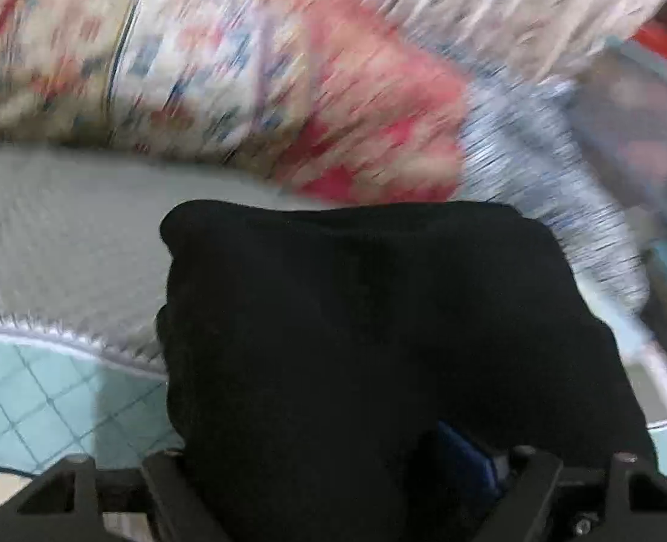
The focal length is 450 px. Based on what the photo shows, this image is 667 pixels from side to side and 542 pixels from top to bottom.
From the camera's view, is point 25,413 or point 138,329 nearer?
point 25,413

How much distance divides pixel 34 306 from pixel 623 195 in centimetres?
108.5

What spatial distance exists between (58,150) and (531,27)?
120.9 cm

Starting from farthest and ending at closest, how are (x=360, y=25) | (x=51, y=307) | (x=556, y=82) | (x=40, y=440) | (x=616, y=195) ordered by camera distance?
1. (x=556, y=82)
2. (x=616, y=195)
3. (x=360, y=25)
4. (x=51, y=307)
5. (x=40, y=440)

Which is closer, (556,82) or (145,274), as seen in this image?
(145,274)

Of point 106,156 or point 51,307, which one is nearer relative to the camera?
point 51,307

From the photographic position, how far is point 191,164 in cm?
39.7

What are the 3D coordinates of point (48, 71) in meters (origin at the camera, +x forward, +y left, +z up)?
(0.276, 0.223, 0.164)

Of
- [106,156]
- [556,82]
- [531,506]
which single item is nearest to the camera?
[531,506]

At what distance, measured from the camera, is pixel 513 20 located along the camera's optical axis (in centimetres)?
102.3

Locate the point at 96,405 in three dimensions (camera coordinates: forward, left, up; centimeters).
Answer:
(20.3, 12.4, -6.7)

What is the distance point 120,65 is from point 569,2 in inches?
47.74

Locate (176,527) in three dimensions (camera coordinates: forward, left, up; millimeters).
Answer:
(62, 27, -42)

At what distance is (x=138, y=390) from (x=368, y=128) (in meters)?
0.321

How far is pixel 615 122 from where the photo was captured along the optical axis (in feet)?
3.125

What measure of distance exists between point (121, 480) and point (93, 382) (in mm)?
158

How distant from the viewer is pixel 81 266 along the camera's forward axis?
0.261 m

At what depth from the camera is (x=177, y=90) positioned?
1.091 feet

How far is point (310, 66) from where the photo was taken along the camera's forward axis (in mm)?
381

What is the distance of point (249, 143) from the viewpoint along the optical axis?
0.390 m

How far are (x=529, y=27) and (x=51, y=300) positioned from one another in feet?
4.218

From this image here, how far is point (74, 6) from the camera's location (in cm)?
29.2

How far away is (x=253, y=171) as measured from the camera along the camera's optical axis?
16.55 inches
